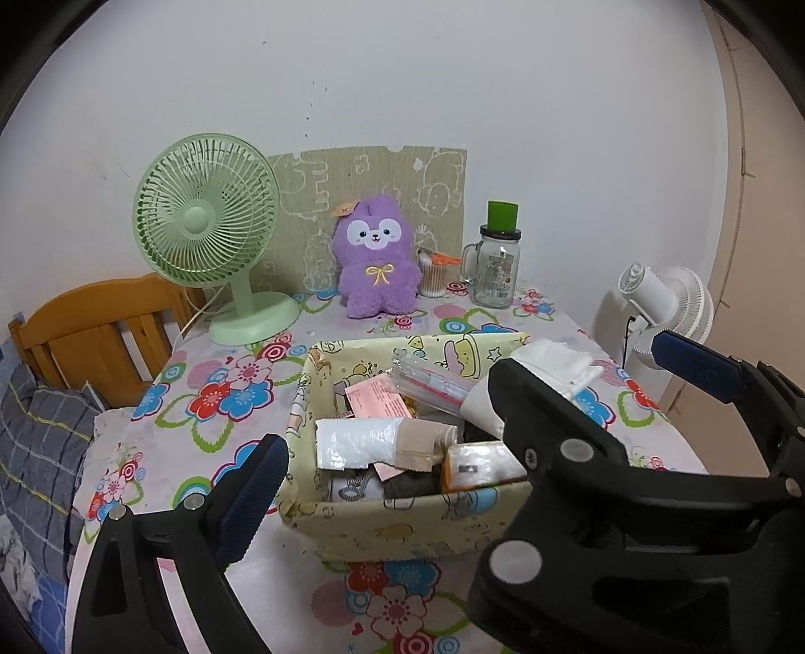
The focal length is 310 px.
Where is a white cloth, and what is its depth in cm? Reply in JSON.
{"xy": [568, 371], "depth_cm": 17.4}
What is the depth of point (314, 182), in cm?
49.4
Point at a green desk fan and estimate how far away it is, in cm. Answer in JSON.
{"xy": [208, 198], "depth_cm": 28.4}
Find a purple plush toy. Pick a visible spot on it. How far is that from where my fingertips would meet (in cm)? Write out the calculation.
Where the fingertips would meet: pixel (405, 432), depth ~ 13.1 cm
Purple plush toy: pixel (373, 241), depth ~ 48.0 cm
Forward = object depth - fingertip depth = 48.0 - 13.1 = 34.9 cm
Right of the fingertips ~ -5.3 cm
Down from the fingertips ~ -21.4 cm
Straight-line distance = sqrt(forward**2 + right**2 + down**2) = sqrt(34.9**2 + (-5.3)**2 + (-21.4)**2) = 41.3 cm
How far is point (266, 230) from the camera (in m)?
0.362
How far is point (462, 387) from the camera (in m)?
0.236
